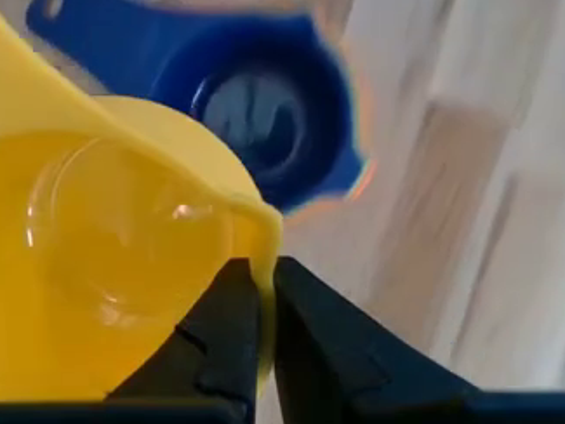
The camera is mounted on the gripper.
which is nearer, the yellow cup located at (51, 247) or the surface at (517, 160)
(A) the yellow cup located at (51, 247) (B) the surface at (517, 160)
A
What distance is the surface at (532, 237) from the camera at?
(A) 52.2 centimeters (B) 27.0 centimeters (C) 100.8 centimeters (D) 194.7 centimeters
B
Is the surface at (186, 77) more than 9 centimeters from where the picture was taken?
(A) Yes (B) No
A
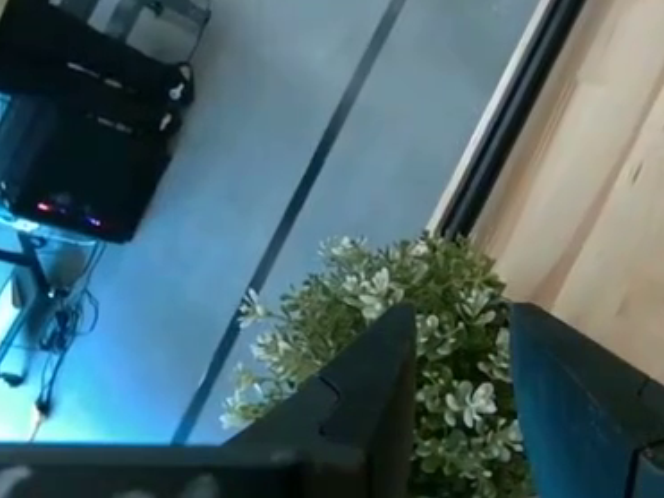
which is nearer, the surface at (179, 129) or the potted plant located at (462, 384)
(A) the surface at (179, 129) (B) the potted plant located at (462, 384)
B
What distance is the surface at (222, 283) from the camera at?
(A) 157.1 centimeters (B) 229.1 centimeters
B
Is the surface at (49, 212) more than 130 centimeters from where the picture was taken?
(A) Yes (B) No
A
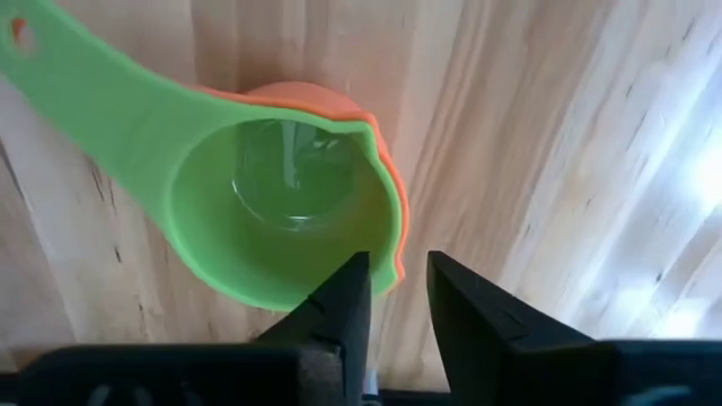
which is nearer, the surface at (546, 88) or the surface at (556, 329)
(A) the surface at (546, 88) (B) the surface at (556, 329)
B
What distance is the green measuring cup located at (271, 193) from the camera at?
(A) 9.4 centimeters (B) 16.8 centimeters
B
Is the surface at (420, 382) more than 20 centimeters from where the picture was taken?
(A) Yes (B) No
A
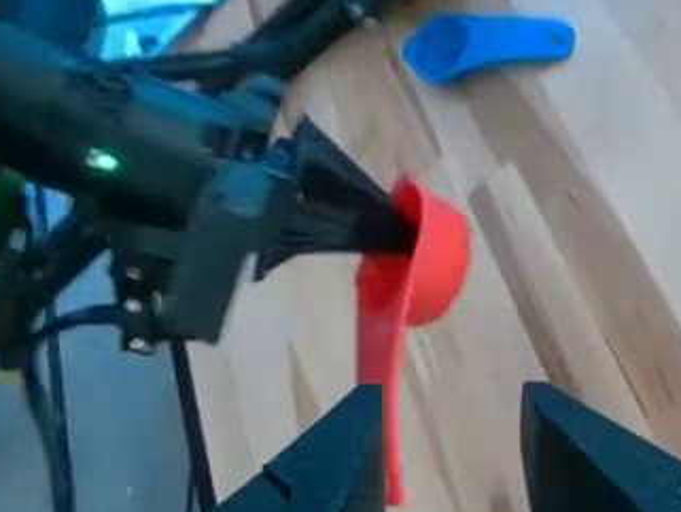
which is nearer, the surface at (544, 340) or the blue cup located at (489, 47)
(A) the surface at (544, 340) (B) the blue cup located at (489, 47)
A
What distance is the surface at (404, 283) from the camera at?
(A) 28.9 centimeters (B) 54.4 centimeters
A
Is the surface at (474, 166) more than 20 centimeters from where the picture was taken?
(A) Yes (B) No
A
